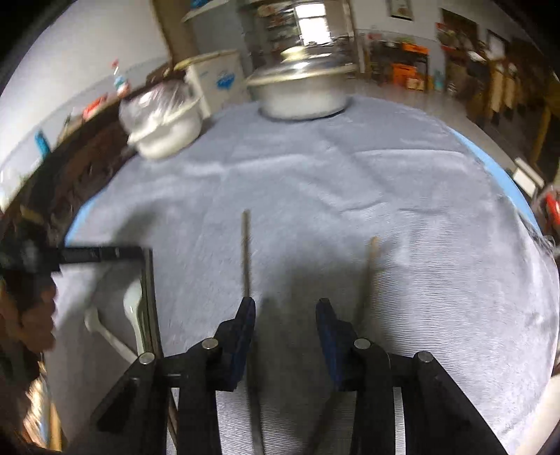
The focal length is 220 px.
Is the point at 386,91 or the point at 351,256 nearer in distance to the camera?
the point at 351,256

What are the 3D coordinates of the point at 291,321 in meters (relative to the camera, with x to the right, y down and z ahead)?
(0.005, 0.050, 0.139)

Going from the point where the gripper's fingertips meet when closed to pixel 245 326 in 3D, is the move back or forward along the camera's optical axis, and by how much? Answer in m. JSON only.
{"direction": "back", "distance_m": 0.038}

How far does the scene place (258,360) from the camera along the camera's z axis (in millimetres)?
126

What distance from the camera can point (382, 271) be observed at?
0.146m

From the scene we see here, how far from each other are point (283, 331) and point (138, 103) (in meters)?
0.472

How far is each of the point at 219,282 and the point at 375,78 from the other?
14.546ft

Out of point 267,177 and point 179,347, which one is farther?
point 267,177

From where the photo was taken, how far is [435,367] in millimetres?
54

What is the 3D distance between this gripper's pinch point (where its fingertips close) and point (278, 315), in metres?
0.018

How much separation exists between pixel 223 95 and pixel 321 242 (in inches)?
80.28

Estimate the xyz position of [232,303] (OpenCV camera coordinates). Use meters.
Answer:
(-0.038, 0.043, 0.155)

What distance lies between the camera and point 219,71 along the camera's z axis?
1.415m

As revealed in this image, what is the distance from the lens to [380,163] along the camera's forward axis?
0.224 meters

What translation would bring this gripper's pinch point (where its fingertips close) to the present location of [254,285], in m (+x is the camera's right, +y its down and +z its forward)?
(-0.023, -0.007, 0.032)

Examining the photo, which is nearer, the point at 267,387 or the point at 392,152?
the point at 267,387

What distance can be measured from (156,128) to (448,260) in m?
0.479

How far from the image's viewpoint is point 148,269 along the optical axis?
194mm

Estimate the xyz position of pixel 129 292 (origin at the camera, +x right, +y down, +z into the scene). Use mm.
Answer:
(-163, 48, 181)

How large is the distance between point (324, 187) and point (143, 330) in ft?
0.735

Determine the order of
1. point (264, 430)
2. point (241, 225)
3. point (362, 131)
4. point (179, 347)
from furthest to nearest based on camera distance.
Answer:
1. point (362, 131)
2. point (241, 225)
3. point (179, 347)
4. point (264, 430)

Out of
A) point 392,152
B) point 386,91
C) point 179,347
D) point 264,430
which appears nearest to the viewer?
point 264,430

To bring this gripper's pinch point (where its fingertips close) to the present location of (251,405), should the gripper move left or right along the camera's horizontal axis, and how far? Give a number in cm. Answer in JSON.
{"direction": "left", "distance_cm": 2.2}

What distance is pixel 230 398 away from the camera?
4.41 inches

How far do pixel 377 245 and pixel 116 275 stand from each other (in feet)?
0.926

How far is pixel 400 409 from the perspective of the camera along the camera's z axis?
0.084 meters

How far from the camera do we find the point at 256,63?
207.3 centimetres
